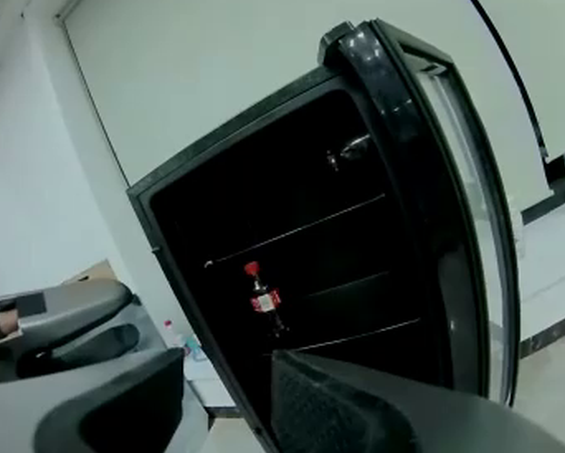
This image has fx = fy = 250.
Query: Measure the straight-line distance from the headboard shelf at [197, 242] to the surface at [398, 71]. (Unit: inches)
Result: I can't see the headboard shelf here.
Query: please estimate depth for the surface at [101, 235]
(Unit: inches)
Result: I'd say 37.0 inches.
Query: Find a shelf. Give the pixel, then the depth in inches.
Result: [375, 333], 15.5 inches
